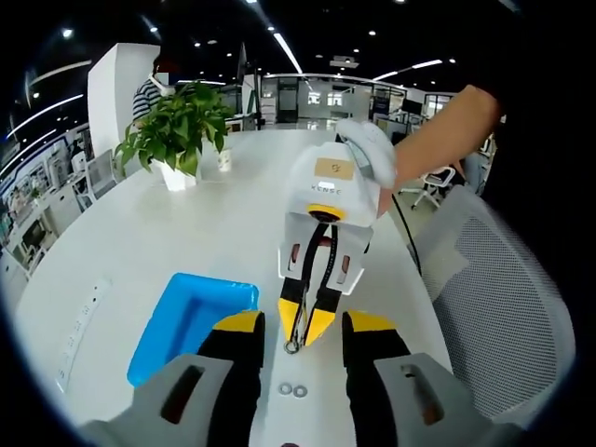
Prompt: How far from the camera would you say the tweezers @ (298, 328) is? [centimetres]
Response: Approx. 17.5 centimeters.

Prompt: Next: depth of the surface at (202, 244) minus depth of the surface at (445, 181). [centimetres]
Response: Approx. -128.5 centimeters.

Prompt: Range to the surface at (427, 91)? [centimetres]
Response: Approx. 428.0 centimeters.

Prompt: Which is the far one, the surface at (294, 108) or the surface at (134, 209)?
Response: The surface at (294, 108).

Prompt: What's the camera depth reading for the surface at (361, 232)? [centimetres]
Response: Approx. 17.4 centimeters.

